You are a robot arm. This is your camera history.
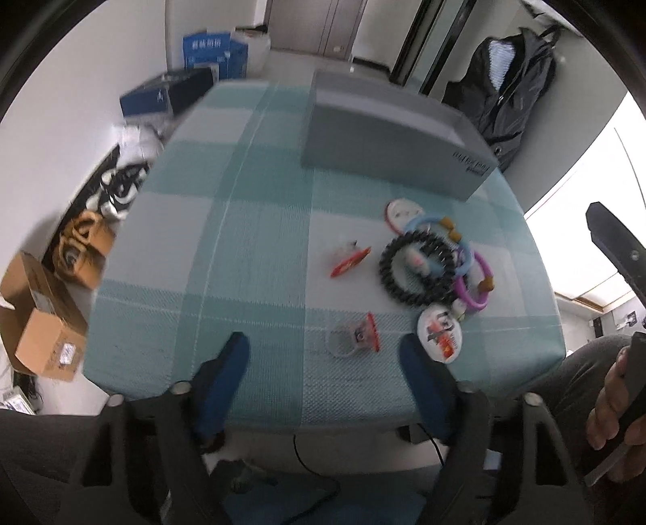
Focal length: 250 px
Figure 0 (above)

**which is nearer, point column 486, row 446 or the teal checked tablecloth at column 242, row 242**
Point column 486, row 446

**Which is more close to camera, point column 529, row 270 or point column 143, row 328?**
Point column 143, row 328

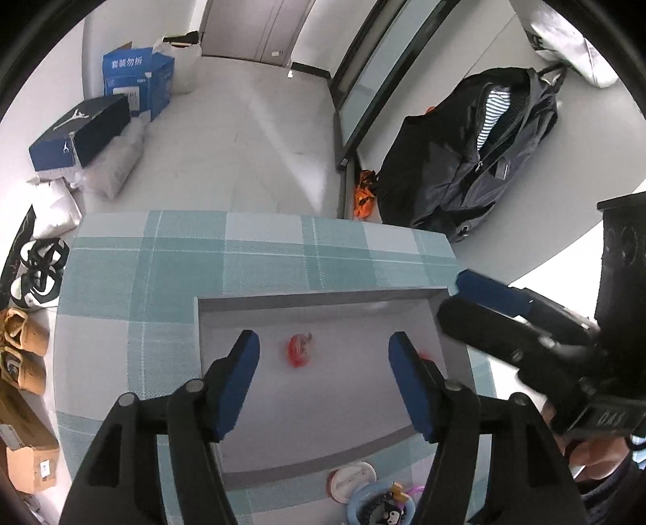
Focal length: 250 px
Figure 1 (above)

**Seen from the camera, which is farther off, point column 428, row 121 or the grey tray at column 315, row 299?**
Point column 428, row 121

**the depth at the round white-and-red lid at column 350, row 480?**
0.14m

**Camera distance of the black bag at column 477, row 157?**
0.31m

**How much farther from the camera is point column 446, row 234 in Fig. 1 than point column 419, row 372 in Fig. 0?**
0.32m

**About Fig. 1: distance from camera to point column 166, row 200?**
0.65m

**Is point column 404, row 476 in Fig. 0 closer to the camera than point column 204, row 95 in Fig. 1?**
Yes

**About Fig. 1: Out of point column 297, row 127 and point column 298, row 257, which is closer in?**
Point column 298, row 257

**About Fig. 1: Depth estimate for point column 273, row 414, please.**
0.15m

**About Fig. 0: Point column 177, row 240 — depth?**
0.15m

